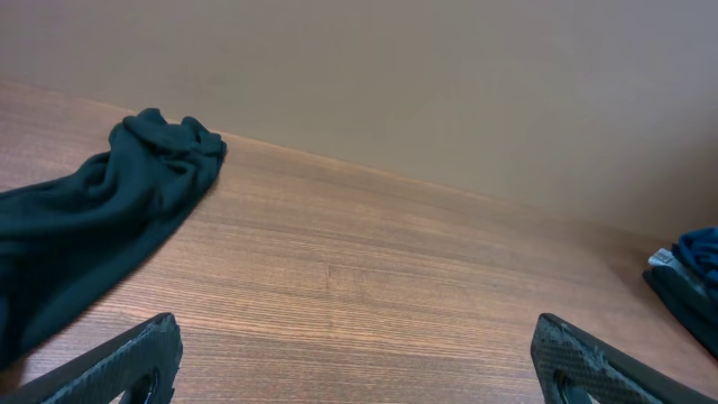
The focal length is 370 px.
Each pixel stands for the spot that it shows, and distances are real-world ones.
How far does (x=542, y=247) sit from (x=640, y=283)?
0.594 feet

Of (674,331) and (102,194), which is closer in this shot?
(102,194)

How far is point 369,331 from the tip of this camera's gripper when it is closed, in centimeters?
24.9

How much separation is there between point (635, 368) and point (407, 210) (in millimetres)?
494

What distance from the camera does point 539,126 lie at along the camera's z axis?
639 mm

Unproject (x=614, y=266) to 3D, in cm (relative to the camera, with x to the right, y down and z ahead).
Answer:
(44.5, 11.1, 63.1)

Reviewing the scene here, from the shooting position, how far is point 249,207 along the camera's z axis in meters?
0.43

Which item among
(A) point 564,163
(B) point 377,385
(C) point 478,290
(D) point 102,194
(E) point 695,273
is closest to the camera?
(B) point 377,385

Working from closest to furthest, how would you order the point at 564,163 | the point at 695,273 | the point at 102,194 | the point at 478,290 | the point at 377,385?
1. the point at 377,385
2. the point at 102,194
3. the point at 478,290
4. the point at 695,273
5. the point at 564,163

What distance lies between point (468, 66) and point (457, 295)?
1.169 ft

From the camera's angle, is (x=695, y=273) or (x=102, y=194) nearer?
(x=102, y=194)

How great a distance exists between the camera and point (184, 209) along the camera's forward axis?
382 millimetres

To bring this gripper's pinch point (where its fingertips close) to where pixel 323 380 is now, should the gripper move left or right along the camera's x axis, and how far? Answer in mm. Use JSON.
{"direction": "left", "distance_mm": 26}

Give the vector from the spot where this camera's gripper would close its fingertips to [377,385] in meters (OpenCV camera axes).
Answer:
(0.015, 0.110, 0.190)

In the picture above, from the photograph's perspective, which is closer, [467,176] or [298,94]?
[298,94]

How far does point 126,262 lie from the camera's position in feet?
0.98

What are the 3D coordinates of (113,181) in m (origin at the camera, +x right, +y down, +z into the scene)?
(-0.226, -0.020, 0.331)

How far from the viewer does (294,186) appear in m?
0.51

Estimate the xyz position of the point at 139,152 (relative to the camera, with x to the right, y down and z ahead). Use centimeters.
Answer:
(-22.7, -5.2, 37.3)

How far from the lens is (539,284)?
0.50 meters

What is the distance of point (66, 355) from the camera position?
0.761ft

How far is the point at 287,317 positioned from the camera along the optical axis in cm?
31.5

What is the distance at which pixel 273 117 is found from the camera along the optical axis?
22.87 inches

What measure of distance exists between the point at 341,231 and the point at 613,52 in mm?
525

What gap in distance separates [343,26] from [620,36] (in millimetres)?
434

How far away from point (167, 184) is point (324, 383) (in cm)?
25.5

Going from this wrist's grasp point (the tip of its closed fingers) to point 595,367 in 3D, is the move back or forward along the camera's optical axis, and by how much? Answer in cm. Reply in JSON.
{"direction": "back", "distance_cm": 2.5}
